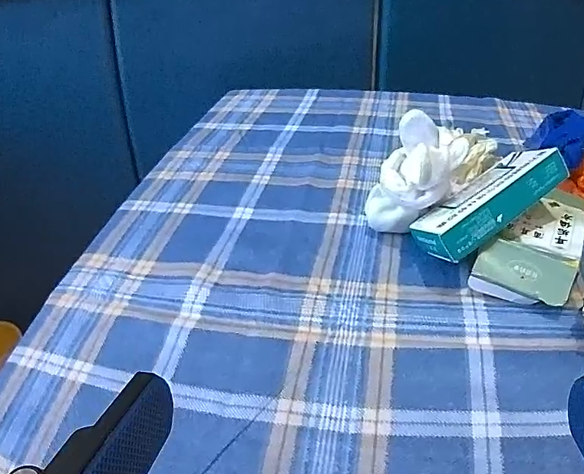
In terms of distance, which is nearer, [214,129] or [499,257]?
[499,257]

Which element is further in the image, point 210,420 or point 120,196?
point 120,196

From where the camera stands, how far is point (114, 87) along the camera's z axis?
608mm

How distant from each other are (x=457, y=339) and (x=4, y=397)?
0.792 feet

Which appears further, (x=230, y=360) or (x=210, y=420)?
(x=230, y=360)

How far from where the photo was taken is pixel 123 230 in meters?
0.33

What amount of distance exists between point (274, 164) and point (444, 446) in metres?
0.27

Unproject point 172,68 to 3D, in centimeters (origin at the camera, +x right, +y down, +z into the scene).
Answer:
(-17.3, -23.1, 61.9)

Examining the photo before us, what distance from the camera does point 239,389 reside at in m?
0.21

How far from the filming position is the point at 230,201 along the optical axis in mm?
347

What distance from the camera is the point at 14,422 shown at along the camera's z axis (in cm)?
19.7

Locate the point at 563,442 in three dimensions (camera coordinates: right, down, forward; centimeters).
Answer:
(11.2, 8.9, 16.4)

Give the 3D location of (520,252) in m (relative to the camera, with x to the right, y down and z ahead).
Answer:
(0.122, 0.008, 0.233)

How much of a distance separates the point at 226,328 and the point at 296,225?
9.9 cm

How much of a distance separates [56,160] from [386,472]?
0.64 m

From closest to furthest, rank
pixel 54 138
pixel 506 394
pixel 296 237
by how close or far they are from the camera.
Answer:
pixel 506 394
pixel 296 237
pixel 54 138

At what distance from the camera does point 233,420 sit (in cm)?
19.6

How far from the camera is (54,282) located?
0.75 meters

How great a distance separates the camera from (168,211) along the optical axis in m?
0.34

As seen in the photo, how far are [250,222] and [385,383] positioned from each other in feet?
0.52

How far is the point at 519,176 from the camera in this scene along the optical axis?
23.4 centimetres

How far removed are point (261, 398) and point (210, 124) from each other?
13.33 inches

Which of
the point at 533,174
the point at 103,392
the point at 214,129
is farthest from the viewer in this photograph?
the point at 214,129
